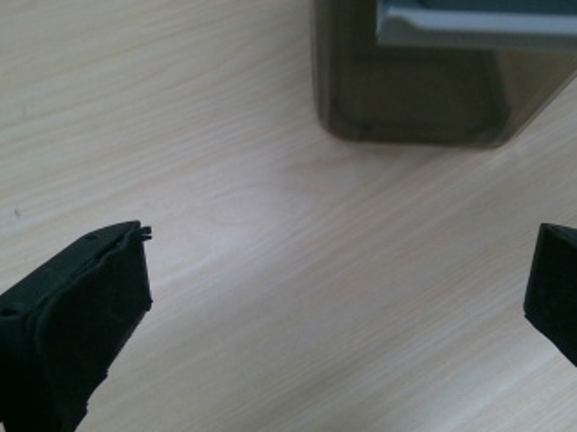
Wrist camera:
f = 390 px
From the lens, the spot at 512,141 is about 234 millimetres away.
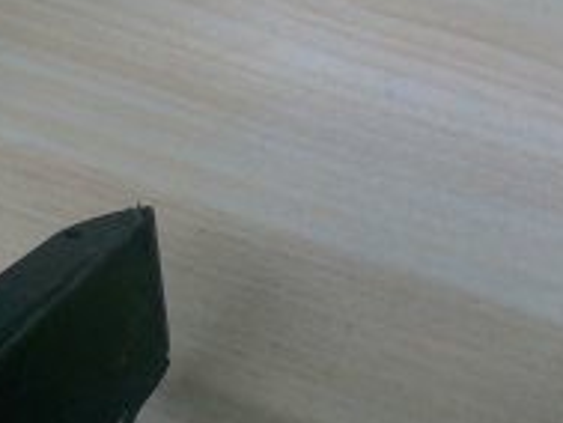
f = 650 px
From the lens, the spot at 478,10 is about 123 millimetres away.
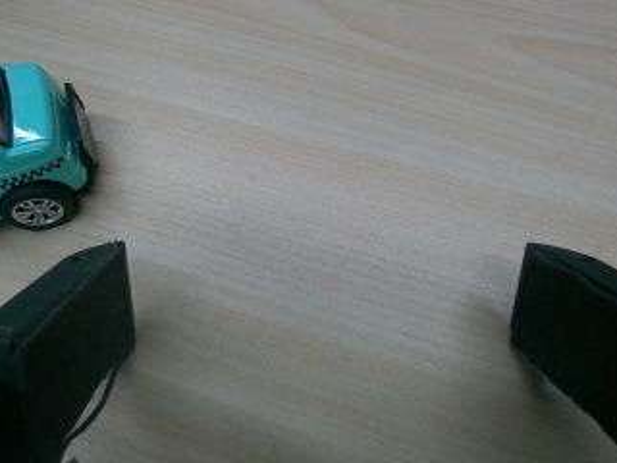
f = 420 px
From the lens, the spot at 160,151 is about 124 millimetres away.
